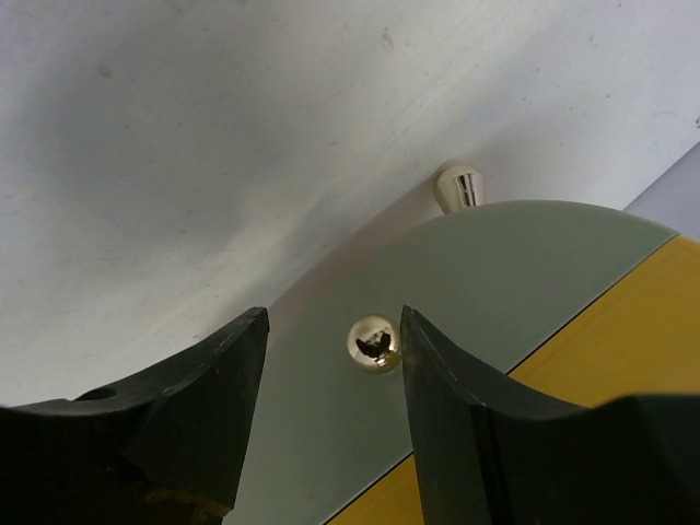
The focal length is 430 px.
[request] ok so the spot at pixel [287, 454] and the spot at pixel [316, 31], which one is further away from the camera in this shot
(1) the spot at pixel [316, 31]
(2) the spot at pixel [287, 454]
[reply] (2) the spot at pixel [287, 454]
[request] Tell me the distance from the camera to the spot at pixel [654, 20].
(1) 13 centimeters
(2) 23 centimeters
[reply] (2) 23 centimeters
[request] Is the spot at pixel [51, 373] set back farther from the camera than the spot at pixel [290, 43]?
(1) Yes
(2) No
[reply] (1) Yes
